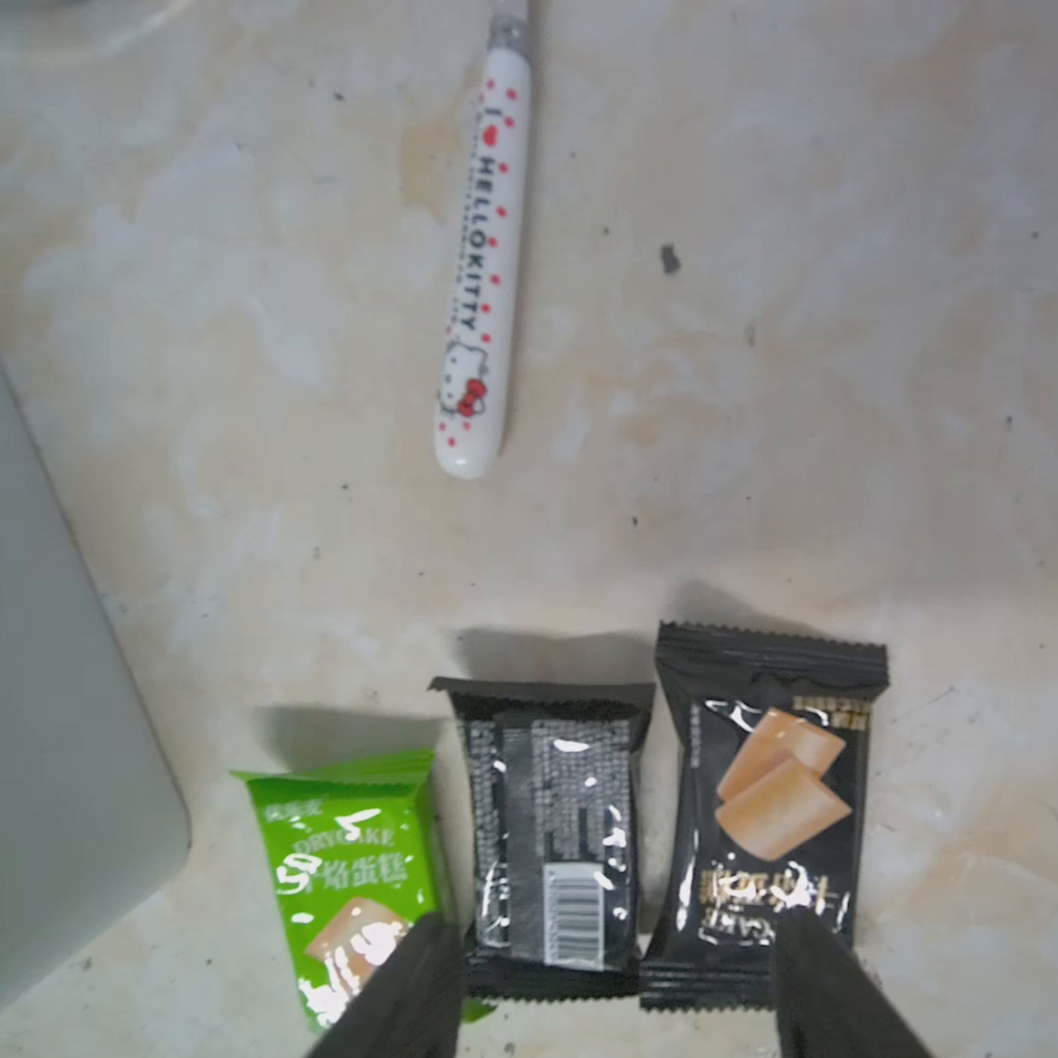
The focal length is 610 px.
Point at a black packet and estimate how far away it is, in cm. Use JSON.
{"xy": [774, 794], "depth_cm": 13.7}
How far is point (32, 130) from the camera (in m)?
0.149
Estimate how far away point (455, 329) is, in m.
0.133
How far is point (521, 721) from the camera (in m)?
0.145
